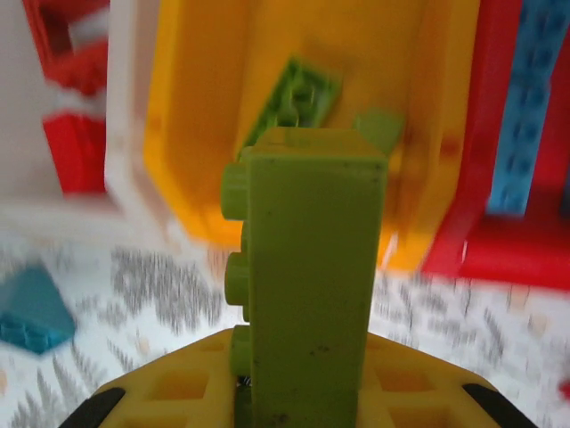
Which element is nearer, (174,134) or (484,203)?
(484,203)

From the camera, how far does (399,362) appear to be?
0.07 metres

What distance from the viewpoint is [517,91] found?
6.47 inches

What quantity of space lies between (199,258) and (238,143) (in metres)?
0.08

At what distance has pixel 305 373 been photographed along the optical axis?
0.191 ft

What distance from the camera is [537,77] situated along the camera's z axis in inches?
6.42

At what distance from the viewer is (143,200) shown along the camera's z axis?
157mm

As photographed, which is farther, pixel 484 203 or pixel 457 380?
pixel 484 203

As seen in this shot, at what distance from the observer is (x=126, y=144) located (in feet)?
0.47

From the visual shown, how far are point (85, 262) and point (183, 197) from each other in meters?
0.13

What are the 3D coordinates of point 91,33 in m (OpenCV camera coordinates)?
(-0.128, -0.117, 0.224)

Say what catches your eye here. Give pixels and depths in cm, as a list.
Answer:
- red bin [463, 178]: 12.0 cm
- yellow-orange bin [178, 134]: 14.7 cm
- lime green brick [307, 267]: 5.2 cm

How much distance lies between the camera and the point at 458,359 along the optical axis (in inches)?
7.76

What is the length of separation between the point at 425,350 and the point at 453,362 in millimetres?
17

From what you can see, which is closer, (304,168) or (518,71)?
(304,168)

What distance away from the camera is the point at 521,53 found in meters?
0.16

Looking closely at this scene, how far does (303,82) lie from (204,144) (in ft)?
0.20

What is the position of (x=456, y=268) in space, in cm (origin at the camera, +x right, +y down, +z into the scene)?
(7.7, 2.5, 15.7)
